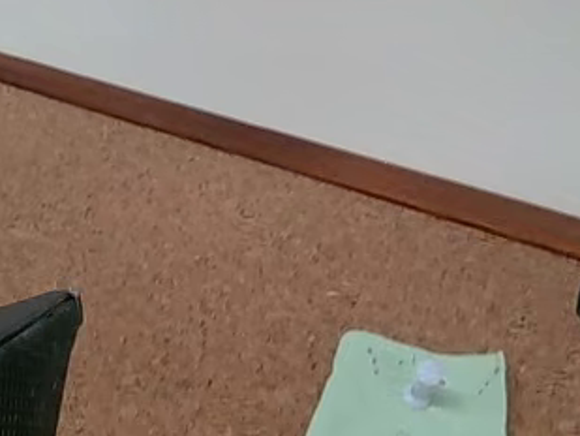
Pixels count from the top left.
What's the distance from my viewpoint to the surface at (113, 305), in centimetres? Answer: 20.7
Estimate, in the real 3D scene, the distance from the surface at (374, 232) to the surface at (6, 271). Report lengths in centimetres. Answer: 11.4
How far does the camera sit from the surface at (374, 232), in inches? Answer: 9.2
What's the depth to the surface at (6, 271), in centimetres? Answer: 21.8
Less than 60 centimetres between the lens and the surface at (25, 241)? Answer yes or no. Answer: yes
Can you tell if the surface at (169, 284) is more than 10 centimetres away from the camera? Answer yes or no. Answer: yes
